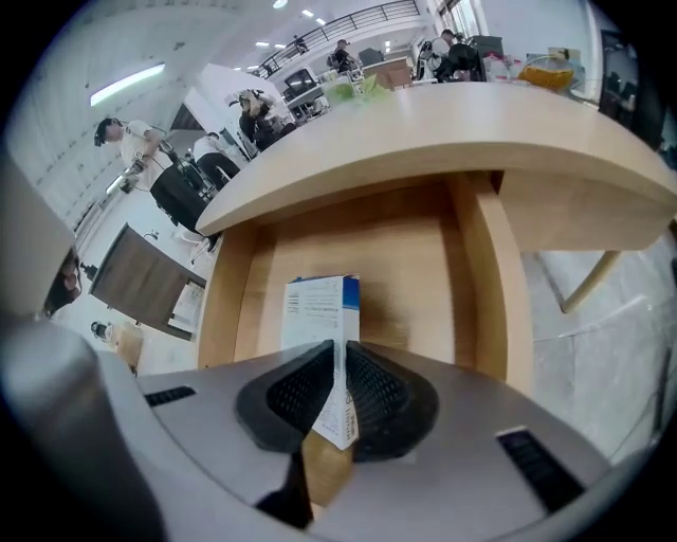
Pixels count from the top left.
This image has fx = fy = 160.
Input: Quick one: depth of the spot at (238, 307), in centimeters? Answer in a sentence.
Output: The spot at (238, 307) lies at roughly 24.2 centimetres from the camera.
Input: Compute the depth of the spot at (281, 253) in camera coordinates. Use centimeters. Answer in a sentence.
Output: The distance between the camera and the spot at (281, 253) comes out to 24.8 centimetres.
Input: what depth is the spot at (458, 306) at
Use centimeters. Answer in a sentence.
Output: The estimated depth of the spot at (458, 306) from the camera is 12.3 centimetres.
